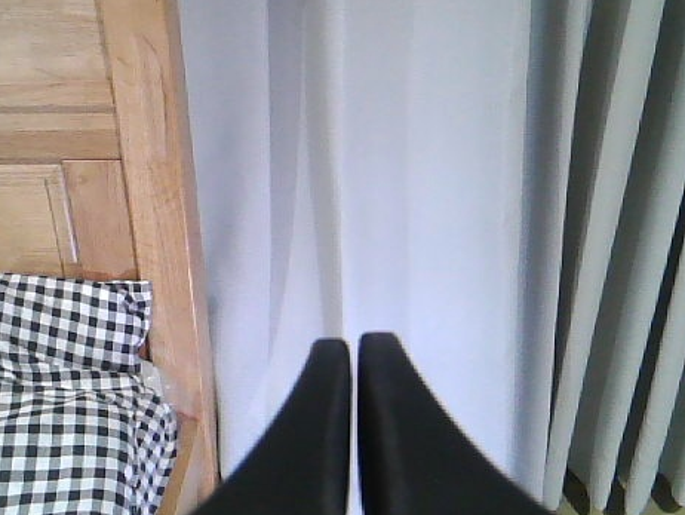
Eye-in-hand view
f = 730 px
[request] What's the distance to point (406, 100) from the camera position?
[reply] 867 mm
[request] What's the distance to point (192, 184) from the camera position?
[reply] 826 mm
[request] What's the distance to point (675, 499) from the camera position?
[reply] 1308 mm
